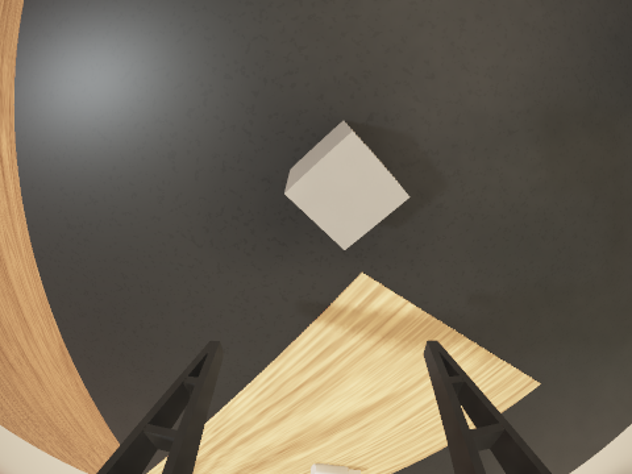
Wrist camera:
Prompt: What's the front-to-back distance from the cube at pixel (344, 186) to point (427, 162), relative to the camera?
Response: 0.025m

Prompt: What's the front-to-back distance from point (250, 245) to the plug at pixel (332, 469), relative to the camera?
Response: 0.111m

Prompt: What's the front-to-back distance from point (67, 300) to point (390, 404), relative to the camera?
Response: 0.044m

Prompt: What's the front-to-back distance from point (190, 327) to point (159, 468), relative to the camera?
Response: 0.128m

